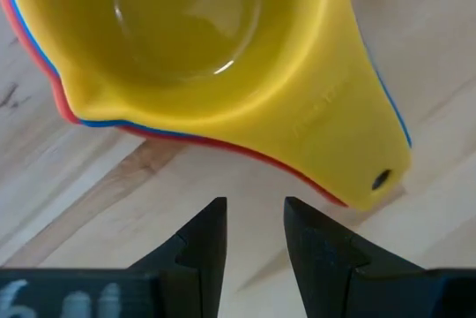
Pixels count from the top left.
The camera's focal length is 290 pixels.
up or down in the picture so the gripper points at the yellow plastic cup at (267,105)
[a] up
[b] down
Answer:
[a] up
